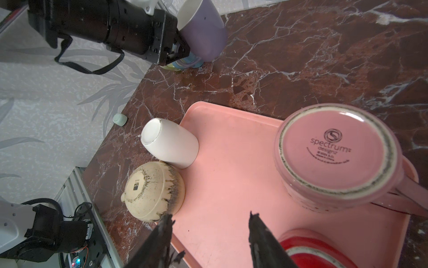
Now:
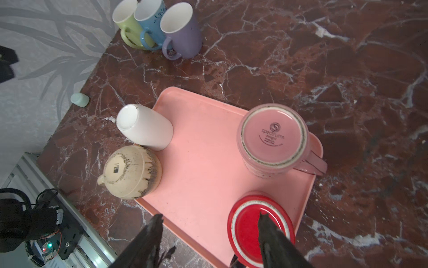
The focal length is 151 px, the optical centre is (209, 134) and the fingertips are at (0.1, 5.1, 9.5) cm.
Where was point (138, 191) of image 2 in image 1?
[157, 213]
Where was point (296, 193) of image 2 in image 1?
[376, 242]
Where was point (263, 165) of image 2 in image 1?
[316, 193]
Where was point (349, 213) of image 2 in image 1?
out of view
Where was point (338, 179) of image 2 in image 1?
out of view
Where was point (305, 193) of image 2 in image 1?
[392, 245]
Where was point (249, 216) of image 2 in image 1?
out of view
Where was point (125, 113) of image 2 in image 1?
[149, 127]
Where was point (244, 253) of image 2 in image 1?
out of view
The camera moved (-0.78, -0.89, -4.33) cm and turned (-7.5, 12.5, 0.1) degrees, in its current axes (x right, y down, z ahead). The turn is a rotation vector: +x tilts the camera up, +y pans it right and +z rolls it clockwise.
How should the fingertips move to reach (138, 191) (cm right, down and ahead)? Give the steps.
Match in image 1: (157, 213)
Lens distortion: small
Without the rotation = (157, 213) rotated by (7.5, -12.5, -0.1) degrees = (121, 196)
Shift in x = 121 - 138 = -17 px
Pixels from centre = 121 - 209 = -88 px
Depth = (focal length * move right - pixels from centre * move ahead) / shift = (151 * (-0.78) - (-88) * (-4.33)) / (-17) = (-117.78 - 381.04) / (-17) = -498.82 / (-17) = 29.3 cm
Right of the camera: about -13.7 cm
Down from the camera: about 10.3 cm
From the fingertips = (right, down, depth) - fingertips = (-13.7, 10.3, 29.3) - (0.1, 5.1, 9.5) = (-13.8, 5.2, 19.8) cm
Between the fingers? no
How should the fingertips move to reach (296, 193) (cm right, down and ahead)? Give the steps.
Match in image 1: (376, 242)
Lens distortion: small
Without the rotation = (376, 242) rotated by (7.5, -12.5, -0.1) degrees = (308, 199)
Shift in x = 308 - 296 = 12 px
Pixels from centre = 308 - 209 = 99 px
Depth = (focal length * move right - pixels from centre * move ahead) / shift = (151 * (-0.78) - 99 * (-4.33)) / 12 = (-117.78 - (-428.67)) / 12 = 310.89 / 12 = 25.9 cm
Right of the camera: about 15.1 cm
Down from the camera: about 9.3 cm
From the fingertips = (right, down, depth) - fingertips = (15.1, 9.3, 25.9) - (0.1, 5.1, 9.5) = (15.0, 4.2, 16.4) cm
Between the fingers? no
